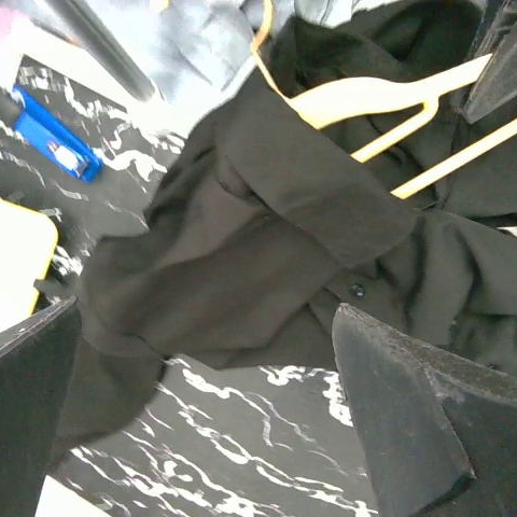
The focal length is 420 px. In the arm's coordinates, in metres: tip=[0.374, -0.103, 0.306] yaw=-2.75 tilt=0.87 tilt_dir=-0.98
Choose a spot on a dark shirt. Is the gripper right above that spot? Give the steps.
Dark shirt: pixel (275, 228)
Going straight down, the gripper lands at: (264, 279)
Error right in the image ≈ 0.011 m
Error up in the image ≈ 0.037 m
Image right, in the arm's axes = (cos(yaw), sin(yaw)) = (cos(-2.75), sin(-2.75)) = (-0.924, -0.382)
Image up, in the arm's axes = (-sin(yaw), cos(yaw)) = (0.382, -0.924)
Move = error right * image right + error up * image up = 0.011 * (-0.924, -0.382) + 0.037 * (0.382, -0.924) = (0.004, -0.038) m
Goal = tip + move = (0.374, -0.103) + (0.004, -0.038) = (0.378, -0.141) m
Distance to move = sqrt(0.004^2 + (-0.038)^2) = 0.038 m
Lined up (within 0.02 m)? 0.038 >= 0.02, so no
